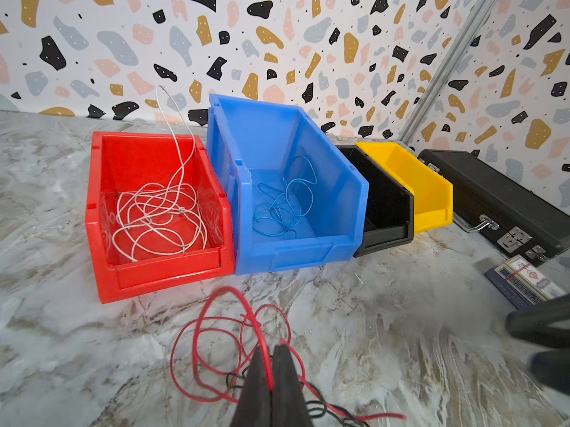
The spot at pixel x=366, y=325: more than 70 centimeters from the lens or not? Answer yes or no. no
